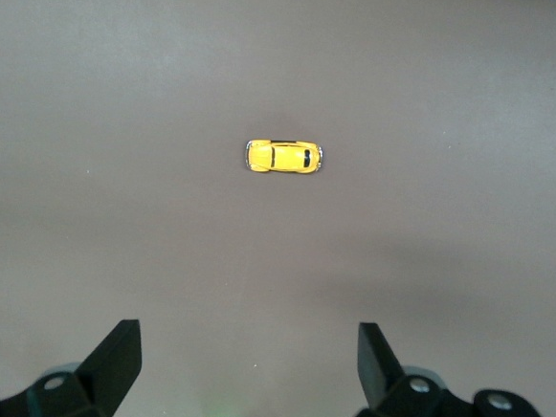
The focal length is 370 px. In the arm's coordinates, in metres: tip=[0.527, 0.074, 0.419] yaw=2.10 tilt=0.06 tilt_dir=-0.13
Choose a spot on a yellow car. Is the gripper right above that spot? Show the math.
Yellow car: pixel (265, 155)
Going straight down, the gripper lands at: (277, 190)
Gap right in the image ≈ -0.016 m
Gap up in the image ≈ 0.057 m
Image right, in the arm's axes = (cos(yaw), sin(yaw)) = (cos(2.10), sin(2.10)) = (-0.505, 0.863)
Image up, in the arm's axes = (-sin(yaw), cos(yaw)) = (-0.863, -0.505)
Move = gap right × image right + gap up × image up = -0.016 × (-0.505, 0.863) + 0.057 × (-0.863, -0.505) = (-0.041, -0.043) m
New position = tip + move = (0.527, 0.074) + (-0.041, -0.043) = (0.486, 0.031) m
Distance to move = √((-0.041)² + (-0.043)²) = 0.059 m
Lined up (within 0.02 m)? 0.059 ≥ 0.02, so no
